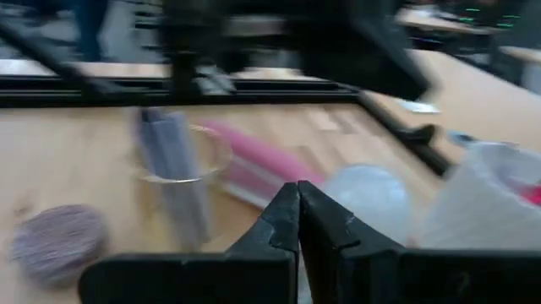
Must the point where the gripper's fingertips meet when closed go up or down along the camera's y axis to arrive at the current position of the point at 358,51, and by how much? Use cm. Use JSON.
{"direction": "up", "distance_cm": 7.7}

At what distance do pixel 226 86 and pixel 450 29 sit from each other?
255.4 centimetres

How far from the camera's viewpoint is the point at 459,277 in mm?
34

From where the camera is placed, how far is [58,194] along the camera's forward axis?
0.287 metres

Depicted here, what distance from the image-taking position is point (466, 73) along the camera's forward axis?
100.1 centimetres

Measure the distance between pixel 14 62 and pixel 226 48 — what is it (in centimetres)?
56.2

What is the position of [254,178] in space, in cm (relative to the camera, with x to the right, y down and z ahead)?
(-2.0, 3.1, 30.0)

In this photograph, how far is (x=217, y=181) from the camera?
0.237 metres

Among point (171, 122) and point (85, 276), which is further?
point (171, 122)

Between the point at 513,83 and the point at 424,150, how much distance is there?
2396 millimetres

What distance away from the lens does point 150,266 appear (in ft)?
0.110

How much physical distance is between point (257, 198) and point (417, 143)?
12.45 inches

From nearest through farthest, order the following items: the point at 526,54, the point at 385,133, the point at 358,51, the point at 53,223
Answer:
the point at 358,51, the point at 53,223, the point at 385,133, the point at 526,54

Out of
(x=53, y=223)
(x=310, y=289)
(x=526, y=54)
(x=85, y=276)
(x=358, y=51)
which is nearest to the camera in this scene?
(x=85, y=276)

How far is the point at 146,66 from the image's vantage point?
57.0 centimetres

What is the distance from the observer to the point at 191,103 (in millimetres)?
478

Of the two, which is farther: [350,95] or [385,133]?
[350,95]

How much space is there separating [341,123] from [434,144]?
0.604 ft

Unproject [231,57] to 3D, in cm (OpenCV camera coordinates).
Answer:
(-2.3, -5.3, 15.6)

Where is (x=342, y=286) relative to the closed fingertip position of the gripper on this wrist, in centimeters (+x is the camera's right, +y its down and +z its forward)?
(0.4, 1.0, -5.3)

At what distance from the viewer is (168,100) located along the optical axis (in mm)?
464

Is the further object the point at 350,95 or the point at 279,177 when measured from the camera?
the point at 350,95

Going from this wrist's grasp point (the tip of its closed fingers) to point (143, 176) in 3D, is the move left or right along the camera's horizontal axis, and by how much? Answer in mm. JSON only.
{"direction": "left", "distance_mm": 105}

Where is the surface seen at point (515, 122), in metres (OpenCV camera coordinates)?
(0.621, -0.072, 0.690)

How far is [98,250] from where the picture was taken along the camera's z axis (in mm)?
222

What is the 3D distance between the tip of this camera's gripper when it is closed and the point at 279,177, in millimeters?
178

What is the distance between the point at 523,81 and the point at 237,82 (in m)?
2.536
